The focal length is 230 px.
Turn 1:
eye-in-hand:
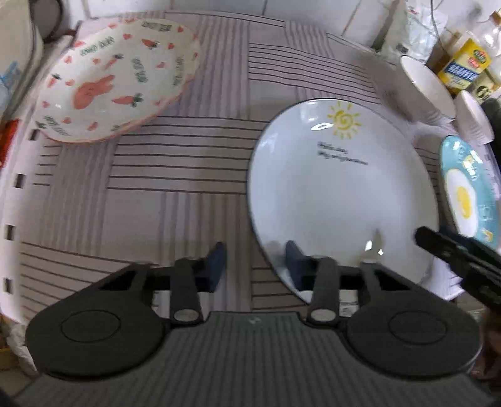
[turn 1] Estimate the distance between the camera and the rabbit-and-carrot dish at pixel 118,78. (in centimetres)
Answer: 19.9
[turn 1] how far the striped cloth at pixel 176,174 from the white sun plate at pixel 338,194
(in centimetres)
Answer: 14.1
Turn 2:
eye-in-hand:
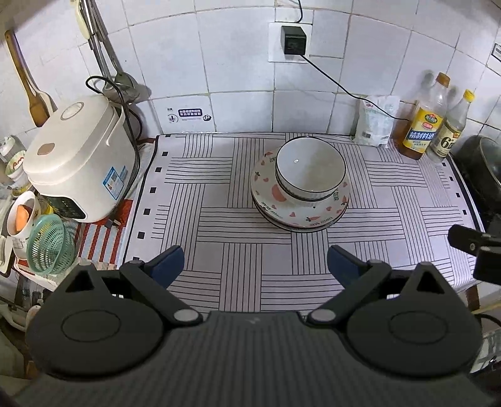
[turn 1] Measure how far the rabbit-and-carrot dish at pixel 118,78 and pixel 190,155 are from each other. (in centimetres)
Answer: 13.1
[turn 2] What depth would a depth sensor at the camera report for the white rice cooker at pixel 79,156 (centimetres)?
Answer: 32.3
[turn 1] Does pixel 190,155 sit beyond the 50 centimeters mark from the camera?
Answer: no
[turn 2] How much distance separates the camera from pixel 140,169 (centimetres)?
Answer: 53.0
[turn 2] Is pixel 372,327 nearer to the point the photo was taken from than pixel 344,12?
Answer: yes
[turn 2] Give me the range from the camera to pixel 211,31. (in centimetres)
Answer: 36.9
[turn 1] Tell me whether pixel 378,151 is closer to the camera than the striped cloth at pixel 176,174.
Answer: no
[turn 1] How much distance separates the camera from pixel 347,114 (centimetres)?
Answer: 20.8
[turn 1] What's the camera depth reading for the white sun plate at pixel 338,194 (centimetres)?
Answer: 20.1
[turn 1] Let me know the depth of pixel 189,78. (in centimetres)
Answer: 18.7
